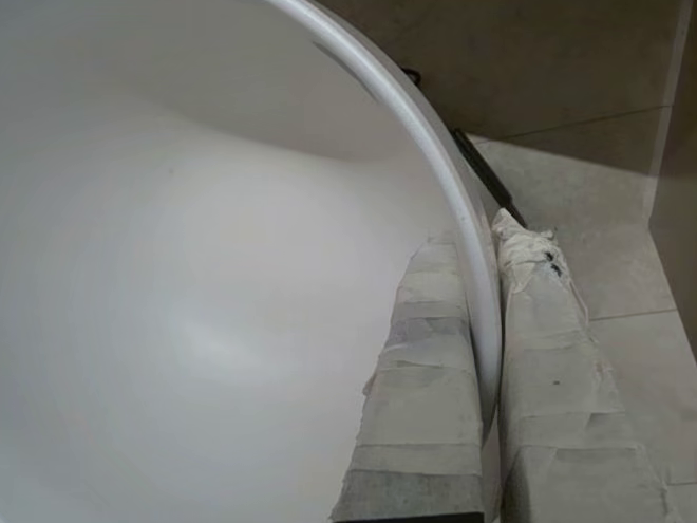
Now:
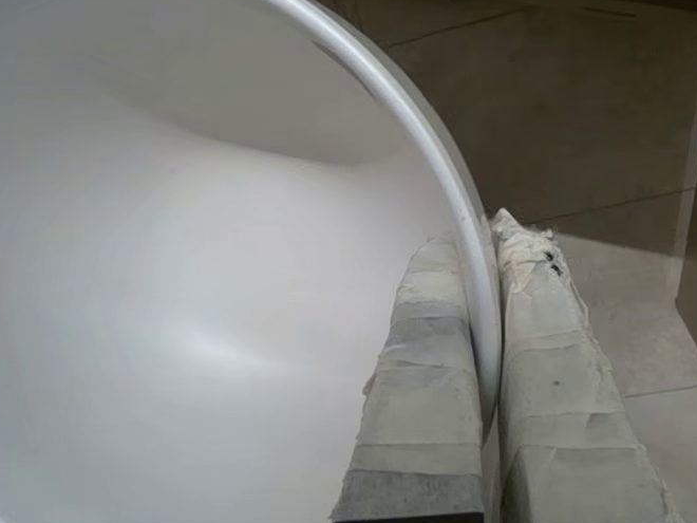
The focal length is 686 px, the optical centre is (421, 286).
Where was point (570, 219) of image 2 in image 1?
[546, 134]
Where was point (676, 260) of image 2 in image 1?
[651, 180]
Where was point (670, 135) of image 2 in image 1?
[650, 48]
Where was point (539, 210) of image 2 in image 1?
[515, 124]
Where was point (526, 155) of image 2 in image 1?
[503, 68]
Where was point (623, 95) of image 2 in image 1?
[604, 5]
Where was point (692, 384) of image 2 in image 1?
[664, 307]
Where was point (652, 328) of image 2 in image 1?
[625, 249]
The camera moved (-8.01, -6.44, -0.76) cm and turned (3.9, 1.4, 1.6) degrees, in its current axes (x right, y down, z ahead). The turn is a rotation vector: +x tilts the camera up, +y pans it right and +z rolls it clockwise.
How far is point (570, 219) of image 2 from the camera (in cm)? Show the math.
Match in image 1: (546, 134)
Lens distortion: small
Without the rotation = (546, 134) rotated by (-3.9, -1.4, -1.6) degrees = (524, 180)
Disparity in x = 524 - 570 = -46 px
Pixels from centre = 524 - 421 = 103 px
Depth = (focal length * move right - pixels from centre * move ahead) / disparity = (686 * (-8.01) - 103 * (-0.76)) / (-46) = (-5494.86 - (-78.28)) / (-46) = -5416.58 / (-46) = 117.8 cm
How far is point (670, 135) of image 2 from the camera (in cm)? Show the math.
Match in image 1: (650, 48)
Lens distortion: small
Without the rotation = (650, 48) rotated by (-3.9, -1.4, -1.6) degrees = (621, 95)
Disparity in x = 621 - 670 = -49 px
Pixels from centre = 621 - 421 = 200 px
Depth = (focal length * move right - pixels from centre * move ahead) / disparity = (686 * (-8.01) - 200 * (-0.76)) / (-49) = (-5494.86 - (-152)) / (-49) = -5342.86 / (-49) = 109.0 cm
